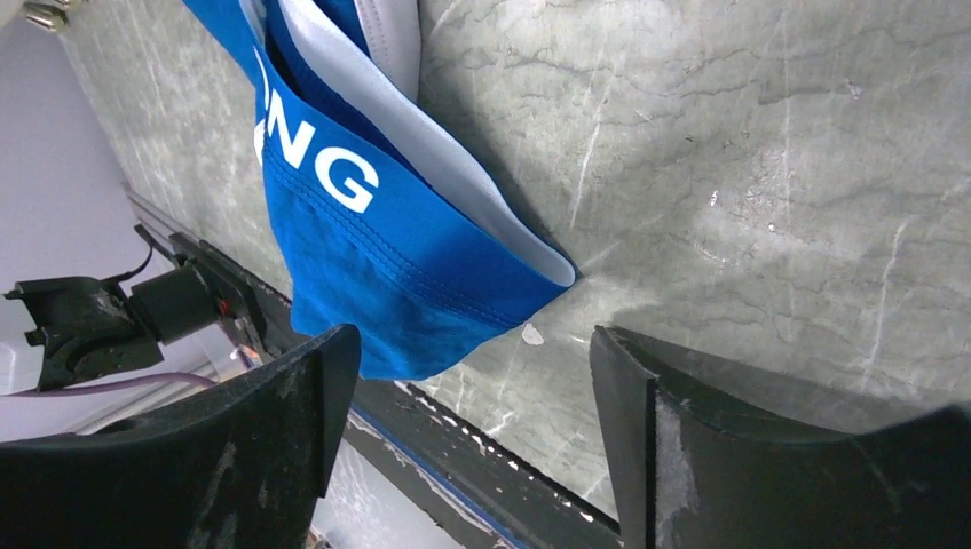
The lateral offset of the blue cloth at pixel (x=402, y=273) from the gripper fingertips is 0.022 m to the left.
